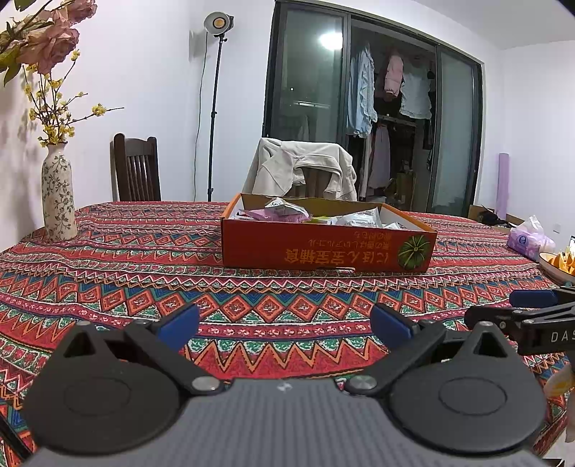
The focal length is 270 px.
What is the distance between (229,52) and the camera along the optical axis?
163.3 centimetres

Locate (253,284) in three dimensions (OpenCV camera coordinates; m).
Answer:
(-0.039, 0.057, 0.332)

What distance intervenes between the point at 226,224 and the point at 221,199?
168.0cm

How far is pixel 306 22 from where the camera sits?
69.42 inches

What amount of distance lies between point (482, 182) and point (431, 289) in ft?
9.540

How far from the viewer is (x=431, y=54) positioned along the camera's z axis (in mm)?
2140

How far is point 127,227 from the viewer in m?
0.503

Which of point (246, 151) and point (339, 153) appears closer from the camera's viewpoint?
point (339, 153)

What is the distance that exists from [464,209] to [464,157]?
57.9cm

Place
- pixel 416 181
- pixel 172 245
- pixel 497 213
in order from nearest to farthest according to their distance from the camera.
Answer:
pixel 172 245 < pixel 497 213 < pixel 416 181

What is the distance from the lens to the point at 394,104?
2.883 meters

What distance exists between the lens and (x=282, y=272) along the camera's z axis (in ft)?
1.218

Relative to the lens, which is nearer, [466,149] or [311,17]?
[311,17]

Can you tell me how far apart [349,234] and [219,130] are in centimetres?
173.9

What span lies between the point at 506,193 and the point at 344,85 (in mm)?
2169

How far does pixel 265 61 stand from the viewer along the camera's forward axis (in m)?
1.777

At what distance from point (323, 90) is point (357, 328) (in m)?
2.239

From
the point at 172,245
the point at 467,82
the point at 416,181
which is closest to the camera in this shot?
the point at 172,245

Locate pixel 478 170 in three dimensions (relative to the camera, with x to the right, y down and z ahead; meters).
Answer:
(2.116, -0.752, 2.314)

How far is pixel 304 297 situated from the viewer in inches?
12.29

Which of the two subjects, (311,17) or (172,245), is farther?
(311,17)

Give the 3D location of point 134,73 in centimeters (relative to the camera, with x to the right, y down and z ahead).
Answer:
(-61.7, -67.8, 81.6)

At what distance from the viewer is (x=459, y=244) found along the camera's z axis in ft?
1.860
